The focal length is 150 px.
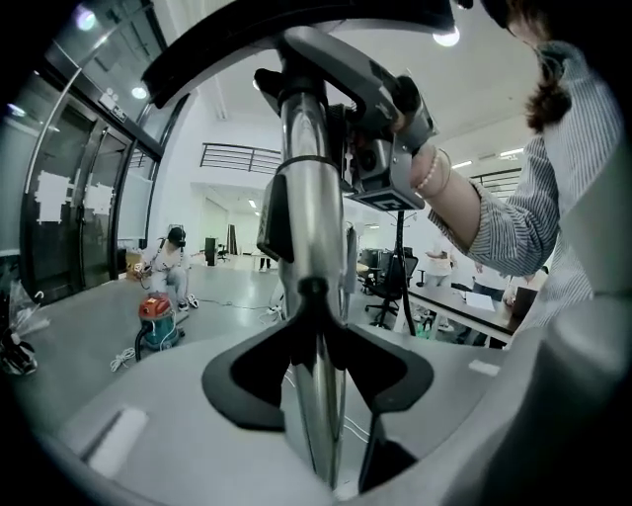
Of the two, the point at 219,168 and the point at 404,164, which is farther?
the point at 219,168

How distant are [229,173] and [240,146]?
3.014ft

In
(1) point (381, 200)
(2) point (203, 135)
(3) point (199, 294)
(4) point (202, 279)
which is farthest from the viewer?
(2) point (203, 135)

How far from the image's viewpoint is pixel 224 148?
3.556m

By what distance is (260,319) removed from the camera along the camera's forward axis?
168.2cm

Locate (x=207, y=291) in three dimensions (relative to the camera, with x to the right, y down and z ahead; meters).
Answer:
(-1.844, 0.683, 2.165)

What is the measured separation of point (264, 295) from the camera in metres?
2.447

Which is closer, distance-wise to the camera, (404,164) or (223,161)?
(404,164)

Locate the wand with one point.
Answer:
(312, 197)

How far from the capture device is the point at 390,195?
124 millimetres

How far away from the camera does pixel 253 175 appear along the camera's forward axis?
12.775 ft

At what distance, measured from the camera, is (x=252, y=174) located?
152.66 inches

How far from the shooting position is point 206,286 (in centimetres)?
237.8

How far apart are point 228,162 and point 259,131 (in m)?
1.365

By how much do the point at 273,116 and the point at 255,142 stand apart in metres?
1.133

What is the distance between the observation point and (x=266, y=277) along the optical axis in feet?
12.253

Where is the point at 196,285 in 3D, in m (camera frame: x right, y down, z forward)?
(-2.221, 0.631, 2.279)

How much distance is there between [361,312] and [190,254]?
5.128m
